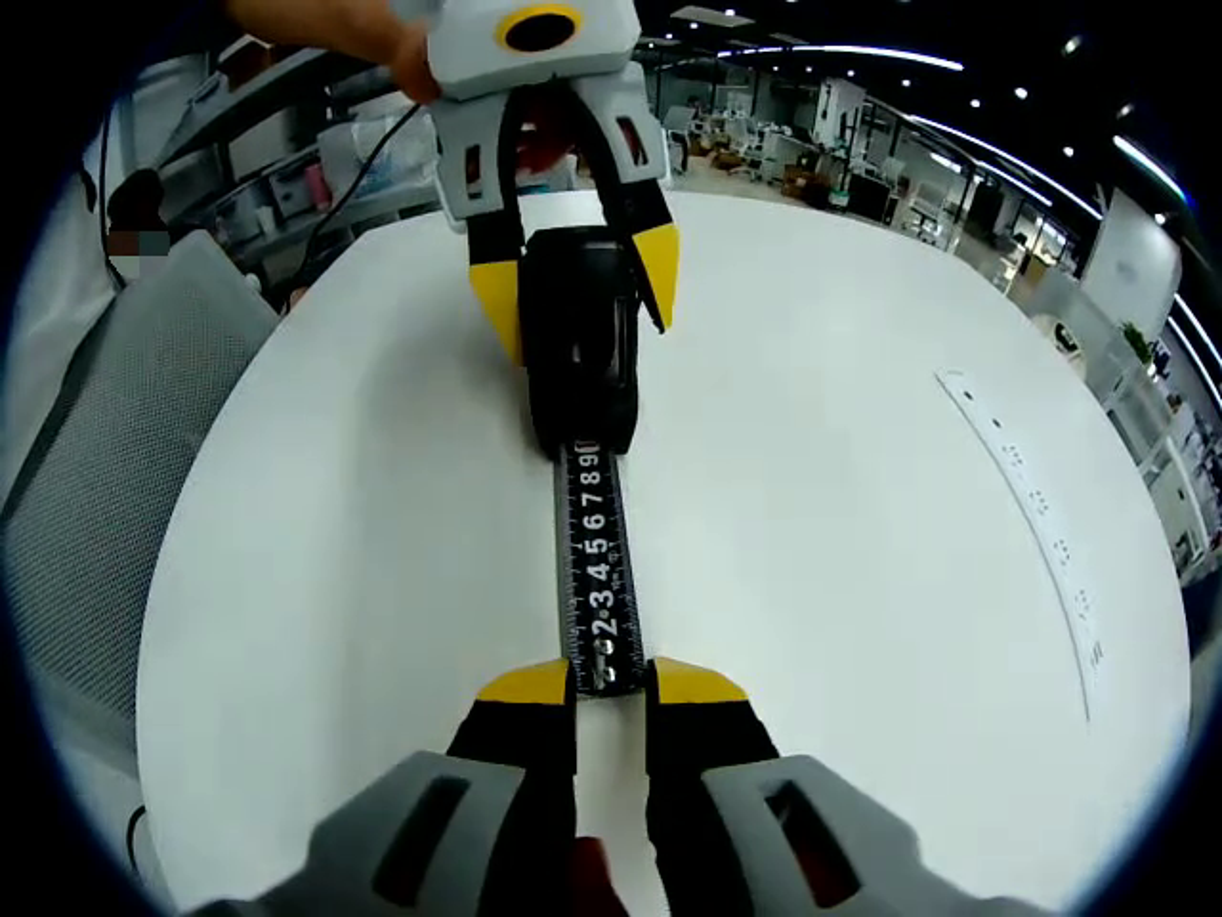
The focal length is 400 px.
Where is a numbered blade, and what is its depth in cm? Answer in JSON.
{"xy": [604, 650], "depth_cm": 11.6}
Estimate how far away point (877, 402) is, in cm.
21.2
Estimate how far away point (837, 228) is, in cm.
46.2
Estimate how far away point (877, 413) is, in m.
0.206
